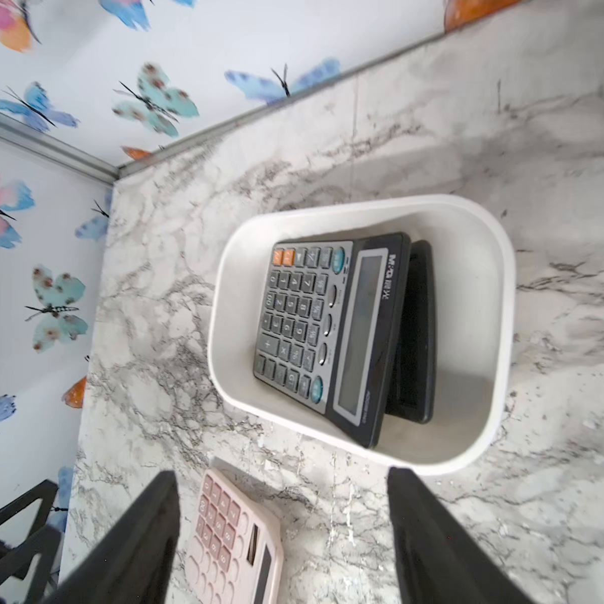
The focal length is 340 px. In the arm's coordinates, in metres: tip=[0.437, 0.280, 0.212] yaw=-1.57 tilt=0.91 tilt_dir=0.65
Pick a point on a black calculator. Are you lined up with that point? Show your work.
Black calculator: pixel (327, 334)
Where the gripper would land if lowered straight down: (435, 427)
Error right in the picture ≈ -0.059 m
Error up in the picture ≈ 0.060 m
Picture right, in the arm's axes = (cos(yaw), sin(yaw)) = (cos(-1.57), sin(-1.57)) = (0.001, -1.000)
Picture up, in the arm's axes = (-sin(yaw), cos(yaw)) = (1.000, 0.001)
Move = error right × picture right + error up × picture up = -0.059 × (0.001, -1.000) + 0.060 × (1.000, 0.001) = (0.060, 0.059) m
New position = tip + move = (0.437, 0.280) + (0.060, 0.059) = (0.497, 0.339) m
Length of the move = √(0.060² + 0.059²) = 0.084 m
Lined up (within 0.02 m)? 0.084 ≥ 0.02, so no
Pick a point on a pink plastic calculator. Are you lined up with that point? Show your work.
Pink plastic calculator: pixel (233, 558)
Where the gripper would land if lowered straight down: (435, 427)
Error right in the picture ≈ -0.190 m
Error up in the picture ≈ -0.129 m
Picture right, in the arm's axes = (cos(yaw), sin(yaw)) = (cos(-1.57), sin(-1.57)) = (0.001, -1.000)
Picture up, in the arm's axes = (-sin(yaw), cos(yaw)) = (1.000, 0.001)
Move = error right × picture right + error up × picture up = -0.190 × (0.001, -1.000) + (-0.129) × (1.000, 0.001) = (-0.129, 0.190) m
New position = tip + move = (0.437, 0.280) + (-0.129, 0.190) = (0.308, 0.470) m
Length of the move = √((-0.129)² + 0.190²) = 0.230 m
Lined up (within 0.02 m)? 0.230 ≥ 0.02, so no
